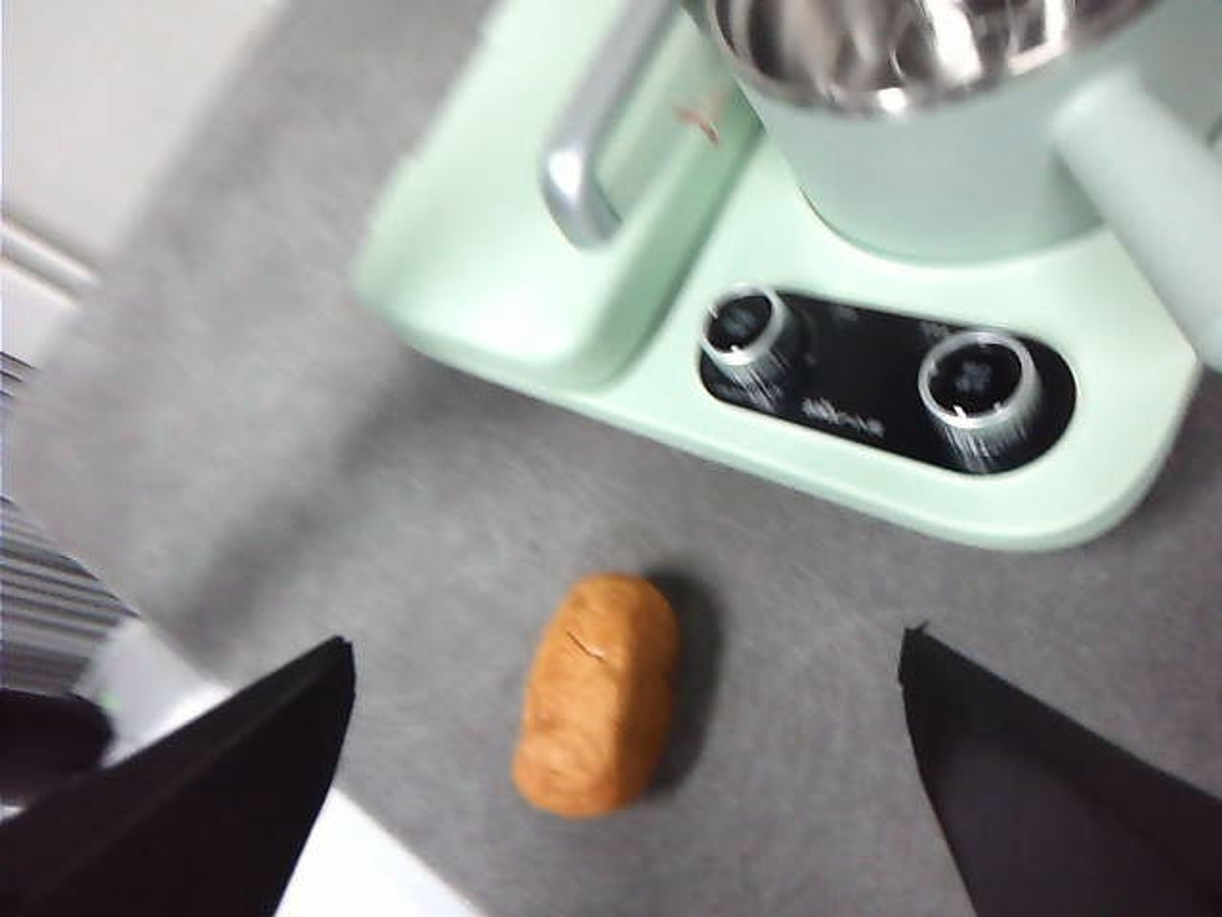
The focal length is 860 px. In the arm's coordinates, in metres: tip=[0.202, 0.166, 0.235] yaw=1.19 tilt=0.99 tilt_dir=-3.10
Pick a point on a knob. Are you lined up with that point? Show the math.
Knob: at (982, 392)
Where the gripper would land, going straight down: (963, 815)
Offset right in the picture ≈ 0.040 m
Offset up in the picture ≈ 0.109 m
Picture right, in the arm's axes = (cos(yaw), sin(yaw)) = (cos(1.19), sin(1.19)) = (0.372, 0.928)
Picture up, in the arm's axes = (-sin(yaw), cos(yaw)) = (-0.928, 0.372)
Move = offset right · picture right + offset up · picture up = 0.040 · (0.372, 0.928) + 0.109 · (-0.928, 0.372) = (-0.086, 0.078) m
Target = tip + move = (0.202, 0.166) + (-0.086, 0.078) = (0.116, 0.244) m
Length of the move = √((-0.086)² + 0.078²) = 0.116 m
Lined up (within 0.02 m)? 0.116 ≥ 0.02, so no
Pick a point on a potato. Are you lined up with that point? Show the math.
Potato: at (600, 696)
Where the gripper would land, going straight down: (963, 815)
Offset right in the picture ≈ -0.107 m
Offset up in the picture ≈ 0.039 m
Picture right, in the arm's axes = (cos(yaw), sin(yaw)) = (cos(1.19), sin(1.19)) = (0.372, 0.928)
Picture up, in the arm's axes = (-sin(yaw), cos(yaw)) = (-0.928, 0.372)
Move = offset right · picture right + offset up · picture up = -0.107 · (0.372, 0.928) + 0.039 · (-0.928, 0.372) = (-0.076, -0.085) m
Target = tip + move = (0.202, 0.166) + (-0.076, -0.085) = (0.126, 0.081) m
Length of the move = √((-0.076)² + (-0.085)²) = 0.114 m
Lined up (within 0.02 m)? 0.114 ≥ 0.02, so no
